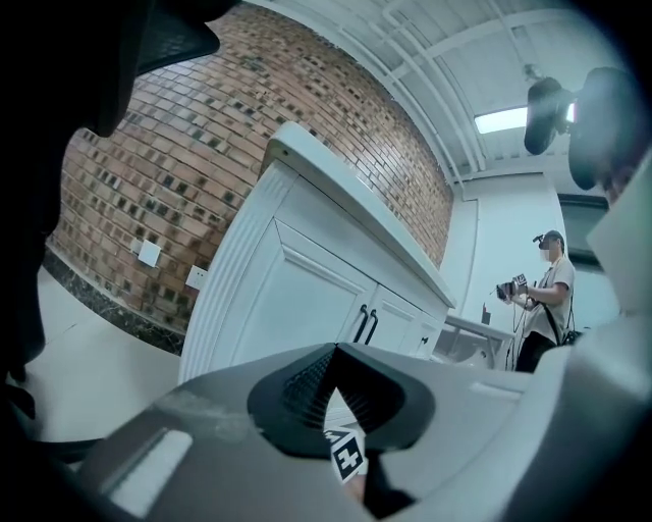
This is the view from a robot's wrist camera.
The surface at (232, 227) sits 20.6 centimeters from the camera.
The distance between the lens and the surface at (296, 335) is 28.2 centimeters.
Between the surface at (437, 180) and the cabinet near (294, 307), the more distant from the lens is the surface at (437, 180).
Comparing how far the surface at (265, 334) and the surface at (359, 236) are from the camera, the farther is the surface at (359, 236).
The photo places the surface at (384, 135) at a depth of 96.3 centimeters.
